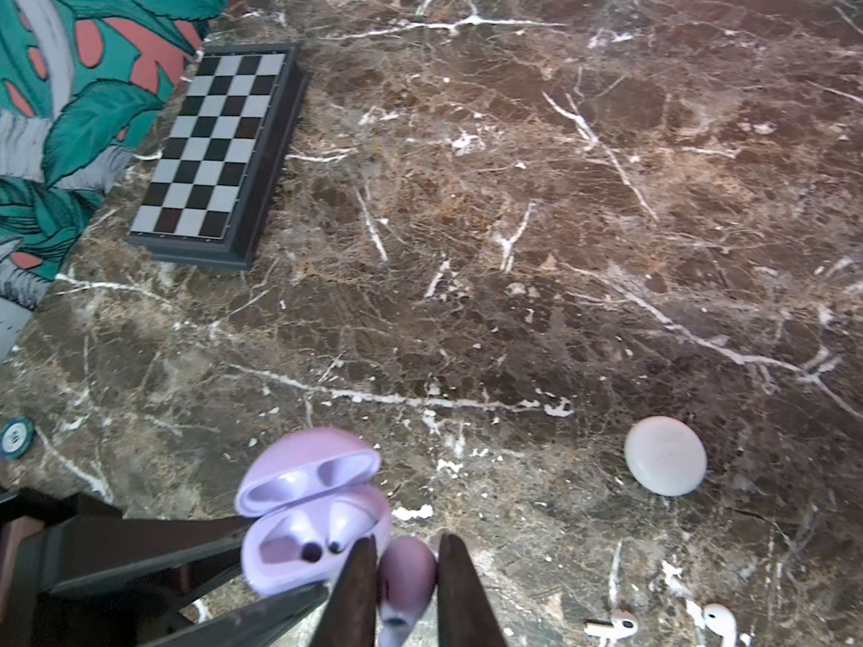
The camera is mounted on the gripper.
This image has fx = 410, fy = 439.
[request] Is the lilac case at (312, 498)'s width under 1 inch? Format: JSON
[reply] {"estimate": false}
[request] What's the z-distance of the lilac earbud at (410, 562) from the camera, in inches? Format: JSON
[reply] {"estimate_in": 3.6}
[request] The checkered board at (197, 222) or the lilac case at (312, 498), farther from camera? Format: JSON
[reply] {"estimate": "checkered board"}
